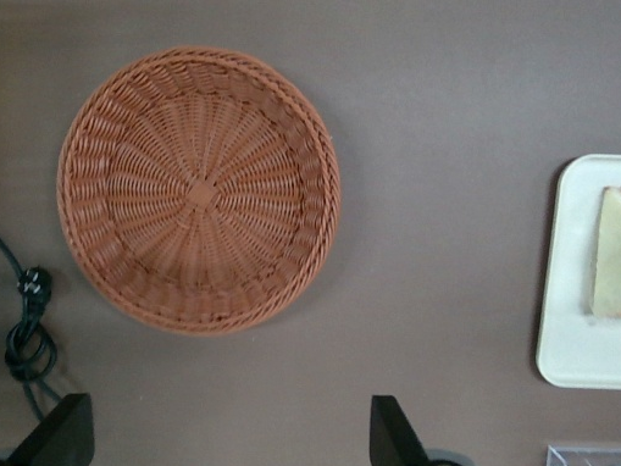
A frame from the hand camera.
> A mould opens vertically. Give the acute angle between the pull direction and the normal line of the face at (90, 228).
57°
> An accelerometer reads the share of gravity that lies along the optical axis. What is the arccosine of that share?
7°
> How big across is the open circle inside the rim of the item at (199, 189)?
10.8 inches
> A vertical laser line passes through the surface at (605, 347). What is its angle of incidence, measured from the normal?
1°
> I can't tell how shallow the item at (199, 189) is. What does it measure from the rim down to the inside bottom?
1.7 inches
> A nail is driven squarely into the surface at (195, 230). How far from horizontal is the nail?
89°
